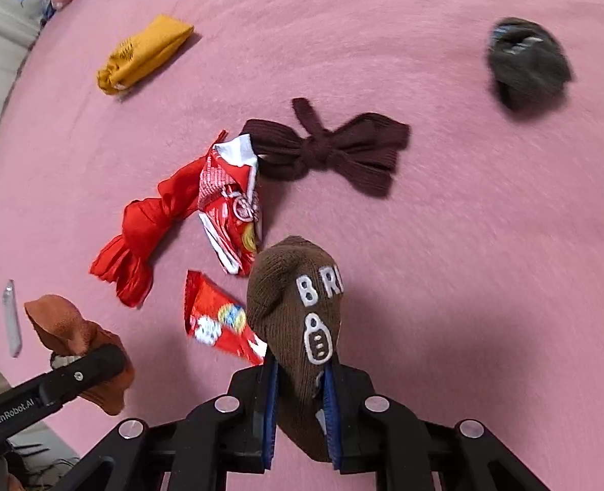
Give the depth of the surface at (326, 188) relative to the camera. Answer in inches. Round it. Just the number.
8

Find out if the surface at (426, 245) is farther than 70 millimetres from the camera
Yep

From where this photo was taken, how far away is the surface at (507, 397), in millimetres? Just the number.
139

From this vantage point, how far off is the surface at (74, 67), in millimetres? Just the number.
455

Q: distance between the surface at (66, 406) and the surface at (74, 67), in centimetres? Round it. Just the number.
65

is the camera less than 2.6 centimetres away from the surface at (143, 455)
Nope

